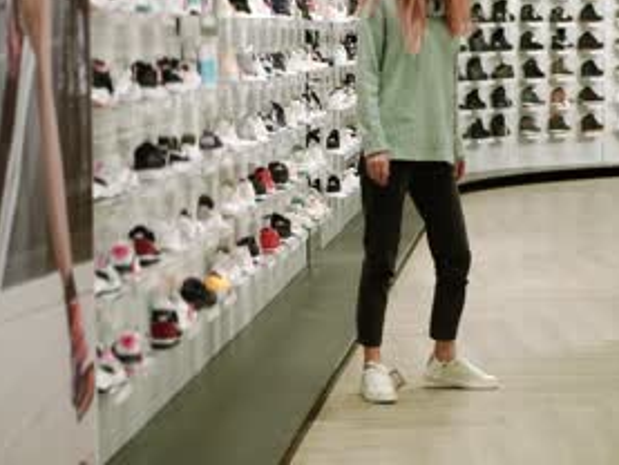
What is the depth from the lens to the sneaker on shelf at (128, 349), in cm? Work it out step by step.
Edges: (129, 330), (129, 373)
Actual span parallel to the image plane: about 13.2 cm
Span in pixels = 373 - 330 = 43 px
Focal length: about 1300 px
Distance from the camera = focal length * actual span / span in pixels = 1300 * 13.2 / 43 = 399.1 cm
